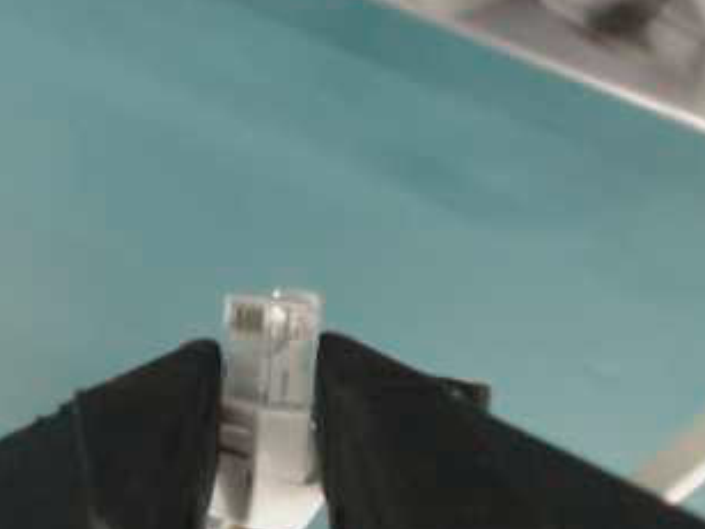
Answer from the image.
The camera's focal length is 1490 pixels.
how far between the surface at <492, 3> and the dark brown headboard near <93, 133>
no dark brown headboard in view

Distance of the small white plug from camera < 70 millimetres?
no

